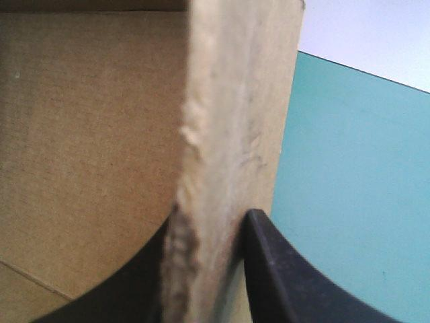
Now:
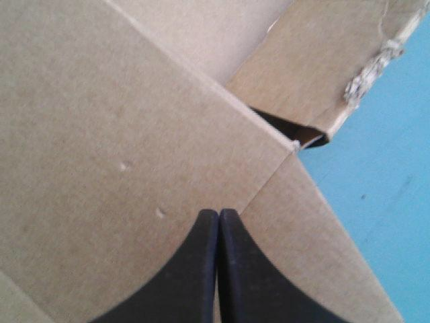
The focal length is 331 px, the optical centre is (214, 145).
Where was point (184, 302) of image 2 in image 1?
on the gripper
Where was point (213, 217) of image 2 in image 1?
on the gripper
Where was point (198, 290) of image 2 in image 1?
on the gripper
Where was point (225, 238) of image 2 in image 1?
on the gripper
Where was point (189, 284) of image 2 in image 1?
on the gripper
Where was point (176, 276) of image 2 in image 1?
on the gripper
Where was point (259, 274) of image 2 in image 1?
on the gripper
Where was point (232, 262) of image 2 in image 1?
on the gripper
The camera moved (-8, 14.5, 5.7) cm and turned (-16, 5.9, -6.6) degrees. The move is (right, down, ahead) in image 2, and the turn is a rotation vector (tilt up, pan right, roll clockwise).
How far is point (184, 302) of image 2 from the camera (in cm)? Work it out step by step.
Same point in image 1: it moves with the camera, so can't triangulate
Estimated depth ≈ 6.5 cm
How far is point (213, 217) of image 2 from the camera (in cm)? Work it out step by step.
Same point in image 1: it moves with the camera, so can't triangulate
Estimated depth ≈ 11.0 cm
